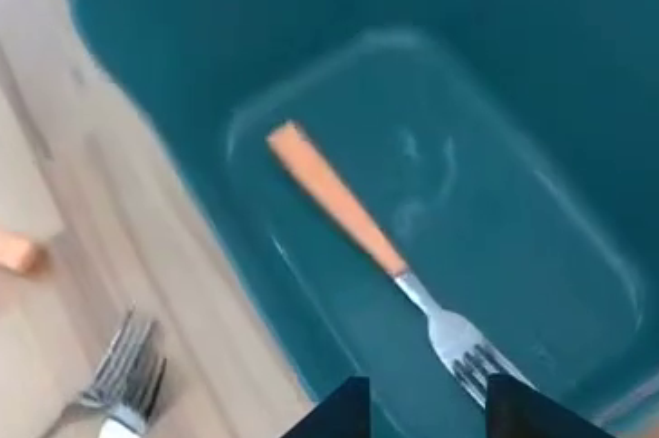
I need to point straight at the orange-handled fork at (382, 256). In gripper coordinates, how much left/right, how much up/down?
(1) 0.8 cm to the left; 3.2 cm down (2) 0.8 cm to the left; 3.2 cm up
(1)
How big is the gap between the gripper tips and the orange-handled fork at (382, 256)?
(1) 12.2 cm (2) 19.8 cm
(2)
